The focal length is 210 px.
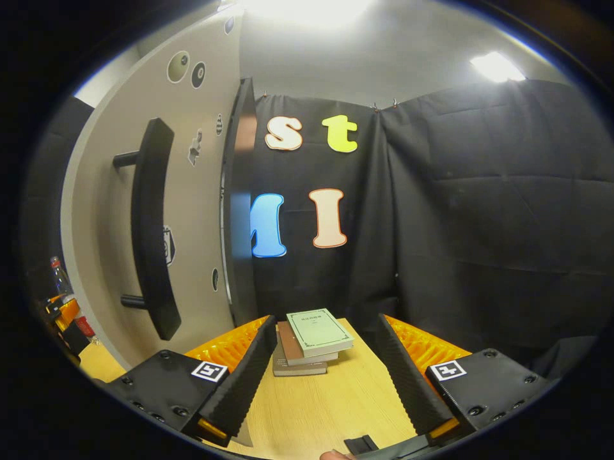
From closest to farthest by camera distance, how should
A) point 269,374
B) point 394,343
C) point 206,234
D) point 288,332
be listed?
point 394,343, point 206,234, point 269,374, point 288,332

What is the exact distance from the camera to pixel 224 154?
0.350 m

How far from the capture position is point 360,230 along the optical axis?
924 mm

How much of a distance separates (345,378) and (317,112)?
1283mm

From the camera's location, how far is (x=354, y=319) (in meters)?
0.929

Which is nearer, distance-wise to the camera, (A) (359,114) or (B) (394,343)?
(B) (394,343)

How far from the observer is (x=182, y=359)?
0.065 m

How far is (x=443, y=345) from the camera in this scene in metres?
0.077

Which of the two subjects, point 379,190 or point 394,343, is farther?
point 379,190

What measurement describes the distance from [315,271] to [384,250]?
33.4cm

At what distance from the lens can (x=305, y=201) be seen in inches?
34.06

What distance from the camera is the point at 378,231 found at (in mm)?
906

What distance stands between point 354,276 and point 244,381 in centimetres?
91.1

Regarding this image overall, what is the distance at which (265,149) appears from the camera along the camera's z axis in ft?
2.723

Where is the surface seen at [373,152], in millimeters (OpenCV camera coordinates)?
(333, -455, 941)

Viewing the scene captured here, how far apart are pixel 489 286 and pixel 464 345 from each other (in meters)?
0.313

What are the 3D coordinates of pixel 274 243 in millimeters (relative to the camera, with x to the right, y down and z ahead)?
(-129, 62, 809)

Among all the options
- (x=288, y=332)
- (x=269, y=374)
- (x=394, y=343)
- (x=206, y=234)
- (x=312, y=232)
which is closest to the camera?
(x=394, y=343)

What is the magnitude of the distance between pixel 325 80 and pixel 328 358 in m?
1.567

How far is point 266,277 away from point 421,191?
30.23 inches

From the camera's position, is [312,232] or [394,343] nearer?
[394,343]

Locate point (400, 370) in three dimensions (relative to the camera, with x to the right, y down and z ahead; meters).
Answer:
(0.046, 0.083, 0.074)

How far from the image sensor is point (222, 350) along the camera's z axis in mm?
89
